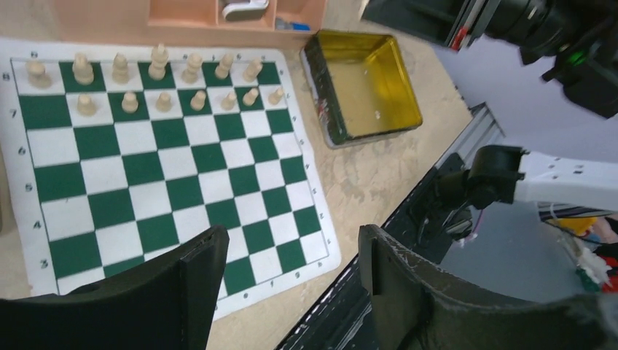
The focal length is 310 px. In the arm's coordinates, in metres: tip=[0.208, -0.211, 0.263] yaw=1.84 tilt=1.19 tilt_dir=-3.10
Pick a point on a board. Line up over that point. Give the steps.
Board: pixel (127, 180)
Going straight down, the gripper lands at: (198, 255)
Offset right in the image: about -0.083 m
Offset up in the image: about 0.076 m
Image right, in the arm's axes = (cos(yaw), sin(yaw)) = (cos(1.84), sin(1.84)) = (-0.266, 0.964)
Image up, in the arm's axes = (-sin(yaw), cos(yaw)) = (-0.964, -0.266)
Move = offset right * image right + offset up * image up = -0.083 * (-0.266, 0.964) + 0.076 * (-0.964, -0.266) = (-0.051, -0.100) m
Goal = tip + move = (0.208, -0.211) + (-0.051, -0.100) = (0.157, -0.311) m
Length of the move = sqrt((-0.051)^2 + (-0.100)^2) = 0.112 m
Already lined up (within 0.02 m)? 0.112 >= 0.02, so no
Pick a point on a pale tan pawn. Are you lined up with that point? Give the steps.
Pale tan pawn: pixel (39, 79)
Going straight down, the gripper lands at: (198, 255)
Offset right in the image: about -0.173 m
Offset up in the image: about 0.164 m
Image right, in the arm's axes = (cos(yaw), sin(yaw)) = (cos(1.84), sin(1.84)) = (-0.266, 0.964)
Image up, in the arm's axes = (-sin(yaw), cos(yaw)) = (-0.964, -0.266)
Move = offset right * image right + offset up * image up = -0.173 * (-0.266, 0.964) + 0.164 * (-0.964, -0.266) = (-0.112, -0.210) m
Goal = tip + move = (0.208, -0.211) + (-0.112, -0.210) = (0.096, -0.421) m
Length of the move = sqrt((-0.112)^2 + (-0.210)^2) = 0.238 m
Lined up (within 0.02 m)? 0.238 >= 0.02, so no
